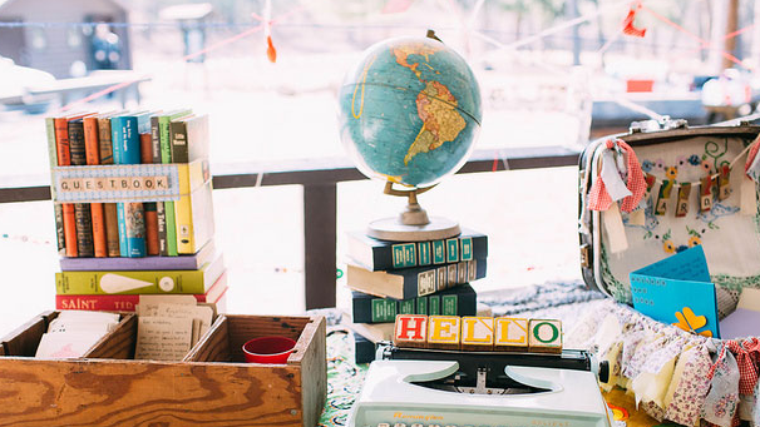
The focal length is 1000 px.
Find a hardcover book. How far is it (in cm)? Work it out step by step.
Location: (134, 298)
Edges: (55, 306), (227, 289)
Size in the image = sqrt((227 - 55)**2 + (306 - 289)**2) = 173 px
Physical size ~ 24.7 cm
Depth = focal length * physical size / size in the image = 1000 * 24.7 / 173 = 142.8 cm
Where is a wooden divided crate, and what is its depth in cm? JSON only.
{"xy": [159, 392], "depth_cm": 121.3}
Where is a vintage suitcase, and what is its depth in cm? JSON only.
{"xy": [681, 203], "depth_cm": 156.7}
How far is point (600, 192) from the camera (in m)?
1.465
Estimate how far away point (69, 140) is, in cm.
138.1
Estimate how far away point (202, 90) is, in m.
2.048
